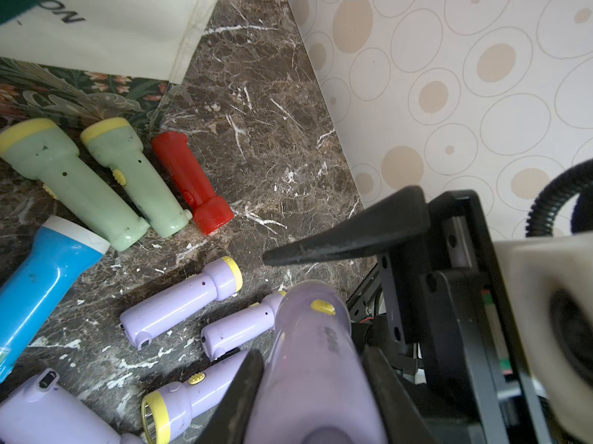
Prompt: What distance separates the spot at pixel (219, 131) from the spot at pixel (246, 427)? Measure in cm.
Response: 38.1cm.

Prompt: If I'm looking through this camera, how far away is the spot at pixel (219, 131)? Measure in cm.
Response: 38.6cm.

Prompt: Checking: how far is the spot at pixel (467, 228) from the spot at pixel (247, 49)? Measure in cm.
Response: 48.7cm.

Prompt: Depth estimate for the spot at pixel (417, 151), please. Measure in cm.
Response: 57.6cm.

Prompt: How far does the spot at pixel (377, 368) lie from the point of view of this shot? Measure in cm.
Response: 7.9cm.

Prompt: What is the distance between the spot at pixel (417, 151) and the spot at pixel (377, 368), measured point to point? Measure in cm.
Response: 59.8cm.

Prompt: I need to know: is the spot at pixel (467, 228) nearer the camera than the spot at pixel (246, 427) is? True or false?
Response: False.

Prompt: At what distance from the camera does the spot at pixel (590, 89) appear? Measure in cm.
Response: 37.8cm.

